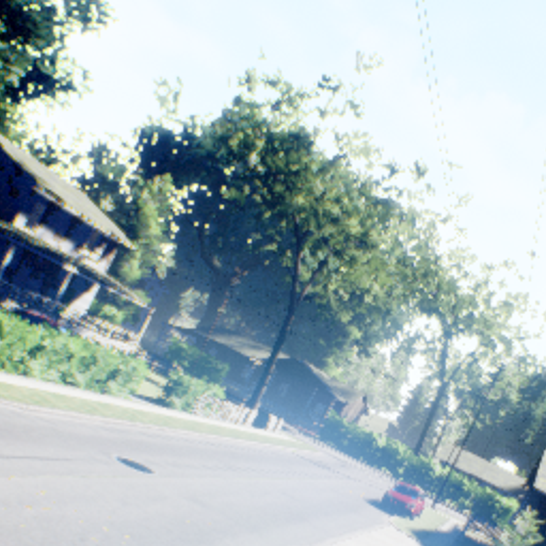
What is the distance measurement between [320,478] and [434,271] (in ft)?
144

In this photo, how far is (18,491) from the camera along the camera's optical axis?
1284 cm

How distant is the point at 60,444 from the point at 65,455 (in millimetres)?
965

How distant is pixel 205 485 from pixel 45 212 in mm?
33391

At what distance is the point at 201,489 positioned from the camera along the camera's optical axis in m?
19.6

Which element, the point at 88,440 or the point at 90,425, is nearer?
the point at 88,440

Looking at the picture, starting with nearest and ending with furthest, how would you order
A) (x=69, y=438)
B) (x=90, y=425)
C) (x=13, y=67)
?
(x=69, y=438), (x=90, y=425), (x=13, y=67)

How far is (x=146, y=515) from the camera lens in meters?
14.6

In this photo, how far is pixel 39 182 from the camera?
48.2 meters

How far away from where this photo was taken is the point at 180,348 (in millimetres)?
73209

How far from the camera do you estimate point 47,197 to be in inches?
1957

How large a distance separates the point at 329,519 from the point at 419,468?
40760 millimetres

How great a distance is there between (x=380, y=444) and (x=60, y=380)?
140 feet

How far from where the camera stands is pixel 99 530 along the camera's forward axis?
1245cm

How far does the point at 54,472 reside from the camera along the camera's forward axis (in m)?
15.1

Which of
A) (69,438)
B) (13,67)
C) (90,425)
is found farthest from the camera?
(13,67)

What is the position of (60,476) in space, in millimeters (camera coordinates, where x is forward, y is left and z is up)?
(14972, 4455, -4444)

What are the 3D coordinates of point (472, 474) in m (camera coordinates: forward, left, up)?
(72.16, -22.42, -22.74)

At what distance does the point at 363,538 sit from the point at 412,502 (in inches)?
473

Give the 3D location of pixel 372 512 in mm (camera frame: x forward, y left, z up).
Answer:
(30721, -4626, -11431)

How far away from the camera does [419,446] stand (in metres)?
74.0
